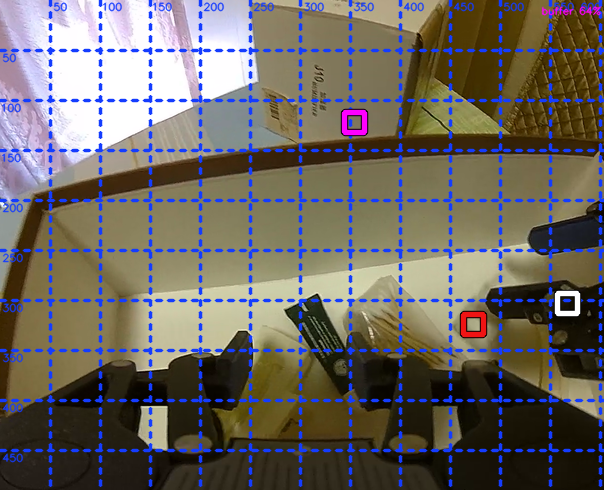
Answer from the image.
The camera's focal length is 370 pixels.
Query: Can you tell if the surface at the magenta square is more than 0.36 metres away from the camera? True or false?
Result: False
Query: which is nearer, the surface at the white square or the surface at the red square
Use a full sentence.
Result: Measured from the camera, the closer of the surface at the white square and the surface at the red square is the surface at the white square.
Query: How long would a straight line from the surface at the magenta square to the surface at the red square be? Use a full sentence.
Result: In the real scene, the surface at the magenta square and the surface at the red square are separated by 0.180 metres, point to point.
